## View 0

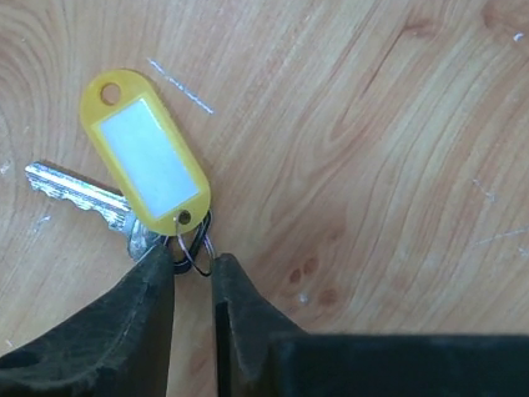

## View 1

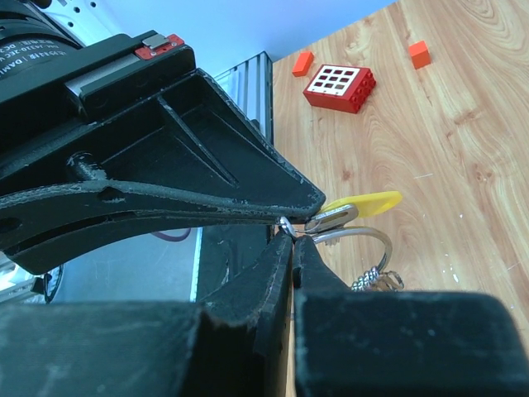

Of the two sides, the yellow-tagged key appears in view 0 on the left.
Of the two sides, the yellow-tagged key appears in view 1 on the right.
